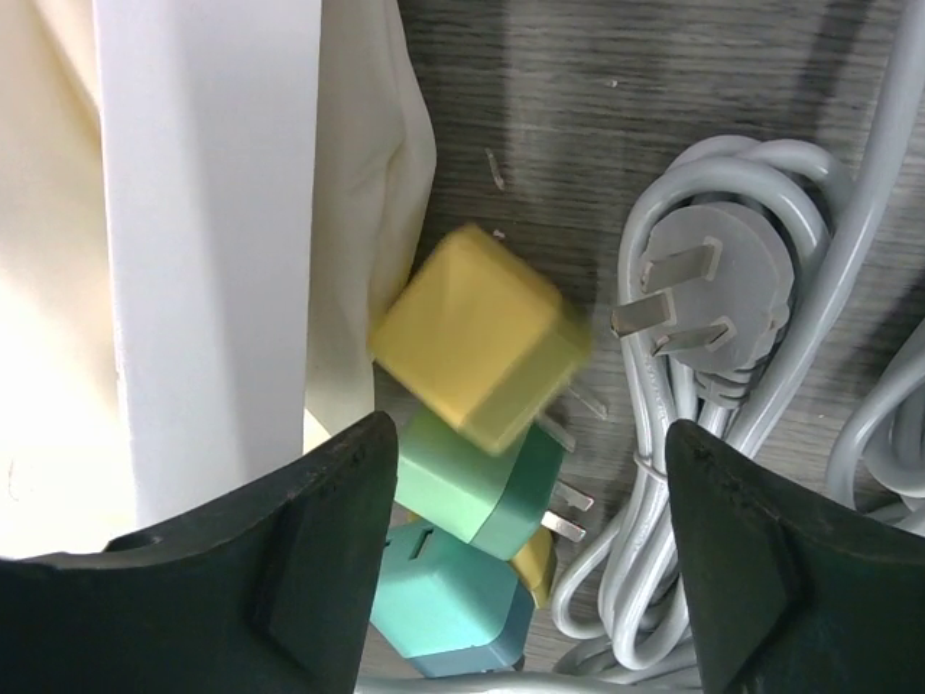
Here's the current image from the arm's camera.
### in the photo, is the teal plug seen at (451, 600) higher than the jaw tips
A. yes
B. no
B. no

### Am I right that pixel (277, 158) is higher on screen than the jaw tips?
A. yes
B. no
A. yes

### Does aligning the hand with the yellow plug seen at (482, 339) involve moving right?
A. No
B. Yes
A. No

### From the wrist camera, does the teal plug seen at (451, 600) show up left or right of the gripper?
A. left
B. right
A. left

